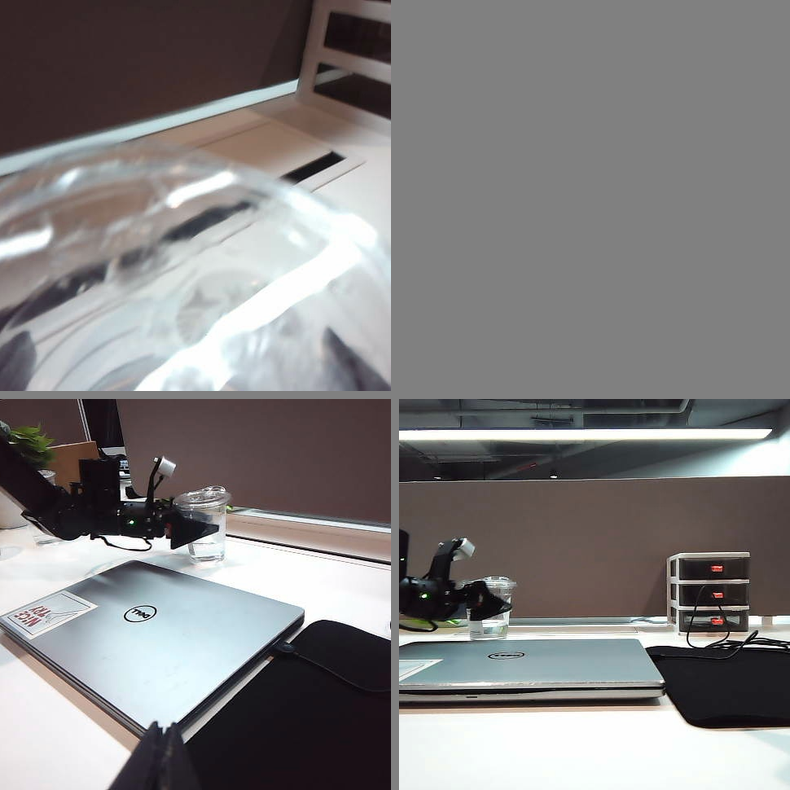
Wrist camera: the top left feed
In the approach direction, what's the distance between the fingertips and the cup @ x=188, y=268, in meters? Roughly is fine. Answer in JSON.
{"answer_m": 0.10}

